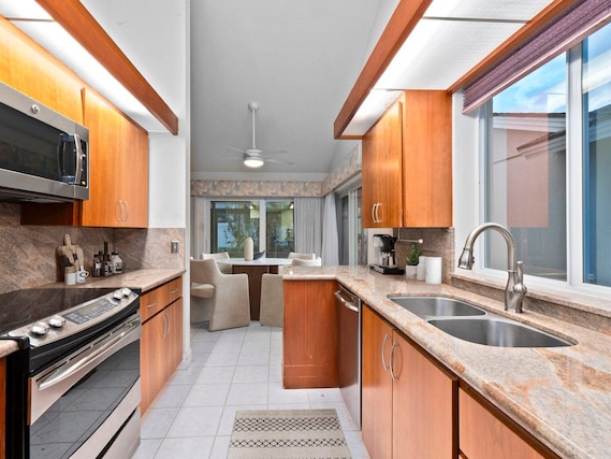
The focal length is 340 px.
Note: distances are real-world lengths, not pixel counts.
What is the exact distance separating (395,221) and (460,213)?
40 centimetres

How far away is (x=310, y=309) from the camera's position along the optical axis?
253 centimetres

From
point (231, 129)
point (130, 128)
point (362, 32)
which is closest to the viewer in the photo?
point (130, 128)

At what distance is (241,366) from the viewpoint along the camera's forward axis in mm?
2980

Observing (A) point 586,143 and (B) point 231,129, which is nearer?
(A) point 586,143

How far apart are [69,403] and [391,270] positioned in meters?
2.16

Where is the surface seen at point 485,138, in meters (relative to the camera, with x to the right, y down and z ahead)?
(1.14, -0.58, 2.13)

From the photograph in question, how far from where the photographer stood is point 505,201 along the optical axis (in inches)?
77.6

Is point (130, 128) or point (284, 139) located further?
point (284, 139)

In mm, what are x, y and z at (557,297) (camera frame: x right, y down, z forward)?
(985, 264, 1318)

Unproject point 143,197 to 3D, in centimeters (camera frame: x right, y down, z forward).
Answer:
(-139, -28, 289)

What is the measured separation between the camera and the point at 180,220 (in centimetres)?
306

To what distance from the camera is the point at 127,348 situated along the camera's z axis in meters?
1.71

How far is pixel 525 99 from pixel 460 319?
1.24 metres

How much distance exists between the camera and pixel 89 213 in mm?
2033

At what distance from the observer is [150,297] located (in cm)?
221

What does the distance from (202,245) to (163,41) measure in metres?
4.19

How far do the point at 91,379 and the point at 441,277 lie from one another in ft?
6.53

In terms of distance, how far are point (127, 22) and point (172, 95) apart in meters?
0.70

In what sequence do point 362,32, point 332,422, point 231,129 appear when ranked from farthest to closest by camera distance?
1. point 231,129
2. point 362,32
3. point 332,422

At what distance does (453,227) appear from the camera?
2156 mm

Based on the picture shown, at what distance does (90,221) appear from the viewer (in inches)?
80.5
